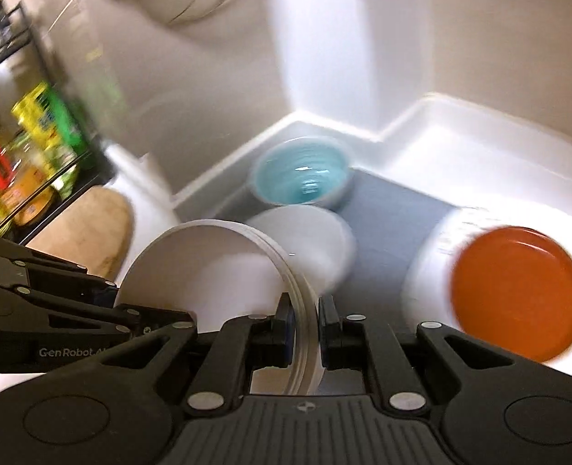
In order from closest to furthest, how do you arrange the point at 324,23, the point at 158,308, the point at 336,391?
the point at 158,308 → the point at 336,391 → the point at 324,23

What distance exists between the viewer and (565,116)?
1.037 feet

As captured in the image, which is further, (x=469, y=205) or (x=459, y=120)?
(x=459, y=120)

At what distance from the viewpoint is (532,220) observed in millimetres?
293

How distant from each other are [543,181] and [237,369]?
472 millimetres

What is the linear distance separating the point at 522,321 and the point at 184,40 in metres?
0.439

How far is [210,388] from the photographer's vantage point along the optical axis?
0.062 metres

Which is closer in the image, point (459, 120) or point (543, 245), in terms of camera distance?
point (543, 245)

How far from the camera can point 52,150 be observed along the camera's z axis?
0.501 m

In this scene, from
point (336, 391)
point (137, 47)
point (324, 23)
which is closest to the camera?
point (336, 391)

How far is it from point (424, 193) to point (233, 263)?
301 mm

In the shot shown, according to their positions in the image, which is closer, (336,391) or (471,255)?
(336,391)

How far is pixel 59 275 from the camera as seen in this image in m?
0.162

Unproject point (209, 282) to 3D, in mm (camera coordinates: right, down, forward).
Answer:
(-41, 26, 177)

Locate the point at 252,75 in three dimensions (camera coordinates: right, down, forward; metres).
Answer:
(-0.046, -0.202, 0.407)

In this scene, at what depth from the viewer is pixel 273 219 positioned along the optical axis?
1.132 feet

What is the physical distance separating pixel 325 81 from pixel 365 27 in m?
0.104

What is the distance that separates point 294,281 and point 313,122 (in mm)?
390

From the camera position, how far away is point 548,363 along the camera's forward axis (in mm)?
204

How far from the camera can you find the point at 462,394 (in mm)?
54

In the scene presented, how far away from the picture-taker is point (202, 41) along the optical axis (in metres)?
0.336

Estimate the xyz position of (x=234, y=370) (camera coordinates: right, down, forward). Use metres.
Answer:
(-0.011, 0.030, 0.069)

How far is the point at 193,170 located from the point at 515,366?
0.403 m
